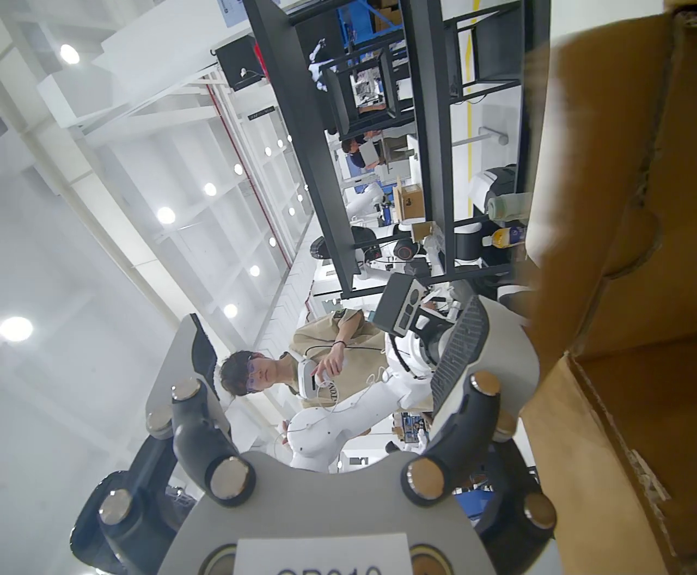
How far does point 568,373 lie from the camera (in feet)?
0.698

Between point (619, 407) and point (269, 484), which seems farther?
point (619, 407)

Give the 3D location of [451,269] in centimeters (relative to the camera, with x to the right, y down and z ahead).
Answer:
(30.4, -4.9, 78.4)

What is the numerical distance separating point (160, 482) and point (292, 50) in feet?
3.110

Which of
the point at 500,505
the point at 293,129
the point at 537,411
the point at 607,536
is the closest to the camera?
the point at 500,505

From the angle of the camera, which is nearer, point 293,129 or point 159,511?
point 159,511

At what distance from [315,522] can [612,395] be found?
0.829 ft

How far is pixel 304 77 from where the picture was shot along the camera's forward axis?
0.767 m

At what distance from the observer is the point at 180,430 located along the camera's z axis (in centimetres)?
6.6

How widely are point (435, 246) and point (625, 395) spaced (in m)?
0.710

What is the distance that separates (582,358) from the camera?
8.42 inches

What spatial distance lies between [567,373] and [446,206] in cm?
54.2

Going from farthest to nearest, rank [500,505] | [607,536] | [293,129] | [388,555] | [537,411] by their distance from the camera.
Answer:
[293,129], [537,411], [607,536], [500,505], [388,555]

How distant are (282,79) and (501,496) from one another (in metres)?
0.760

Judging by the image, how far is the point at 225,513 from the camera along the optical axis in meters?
0.051

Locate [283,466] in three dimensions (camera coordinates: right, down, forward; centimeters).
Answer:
(-1.6, 4.2, 6.1)

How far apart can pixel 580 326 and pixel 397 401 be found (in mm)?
489

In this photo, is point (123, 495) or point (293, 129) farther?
point (293, 129)

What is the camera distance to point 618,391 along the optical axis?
7.50 inches

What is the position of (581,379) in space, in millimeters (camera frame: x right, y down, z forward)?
(186, 74, 204)

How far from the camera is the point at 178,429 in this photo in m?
0.066

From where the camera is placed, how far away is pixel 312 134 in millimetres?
736

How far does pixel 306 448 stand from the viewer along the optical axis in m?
0.580
